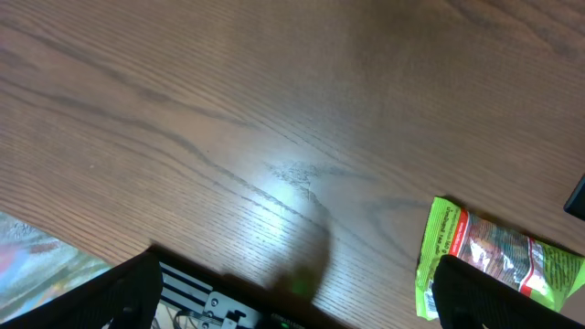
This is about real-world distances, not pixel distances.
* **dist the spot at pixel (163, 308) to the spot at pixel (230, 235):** 6.0 in.
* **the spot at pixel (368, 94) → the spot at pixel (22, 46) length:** 17.1 in.
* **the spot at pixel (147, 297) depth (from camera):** 3.5 in.
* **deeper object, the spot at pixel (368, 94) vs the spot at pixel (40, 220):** The spot at pixel (40, 220).
